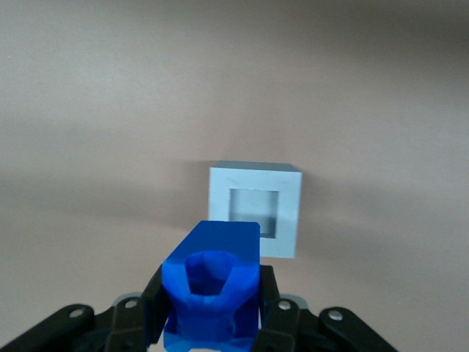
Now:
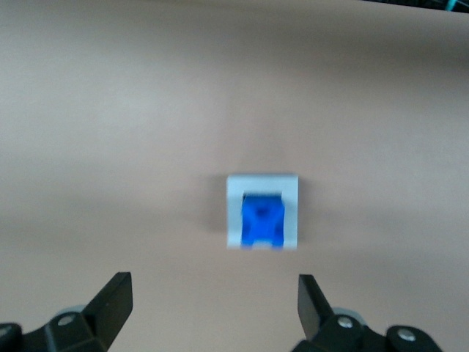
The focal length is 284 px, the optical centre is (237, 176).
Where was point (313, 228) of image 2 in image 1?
[310, 229]
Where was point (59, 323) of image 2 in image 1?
on the gripper
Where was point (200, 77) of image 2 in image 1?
[184, 37]
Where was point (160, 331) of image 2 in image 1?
hidden
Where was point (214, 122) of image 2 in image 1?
[199, 97]
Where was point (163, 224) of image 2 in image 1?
[134, 216]
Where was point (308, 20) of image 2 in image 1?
out of view
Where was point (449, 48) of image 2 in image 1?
out of view
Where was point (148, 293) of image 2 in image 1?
hidden
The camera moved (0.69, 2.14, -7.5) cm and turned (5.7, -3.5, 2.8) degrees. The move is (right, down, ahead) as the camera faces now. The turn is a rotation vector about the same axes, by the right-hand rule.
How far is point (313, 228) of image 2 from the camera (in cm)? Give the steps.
Same point in image 1: (310, 229)
Lens distortion: small
With the camera's turn undone = (310, 229) rotated by (-5.7, 3.5, -2.8) degrees = (334, 256)
Parallax in y = 256 − 228 = 28 px
Pixels from centre = 256 − 176 = 80 px
Depth = (focal length × move down − pixels from centre × move ahead) ÷ parallax = (284 × 2.14 − 80 × (-7.5)) ÷ 28 = (607.76 − (-600)) ÷ 28 = 1207.76 ÷ 28 = 43.1 cm
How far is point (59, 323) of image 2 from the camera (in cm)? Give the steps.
Same point in image 1: it moves with the camera, so can't triangulate
Depth by eye ≈ 9.4 cm
